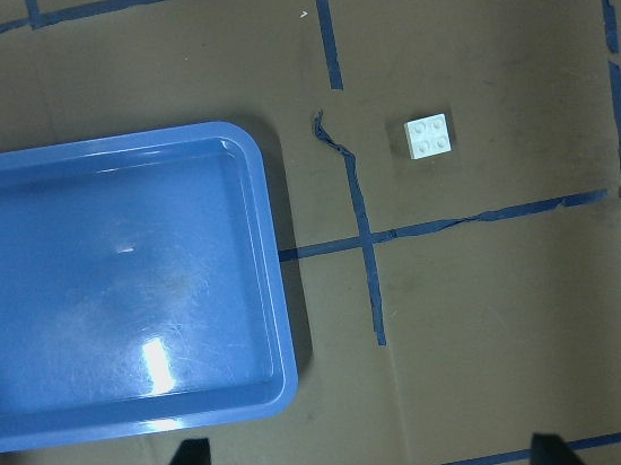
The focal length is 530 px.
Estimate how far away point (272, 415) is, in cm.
47.6
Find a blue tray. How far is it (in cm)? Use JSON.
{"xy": [127, 308], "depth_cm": 49.0}
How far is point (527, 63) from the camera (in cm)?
45.2
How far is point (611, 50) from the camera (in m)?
0.450
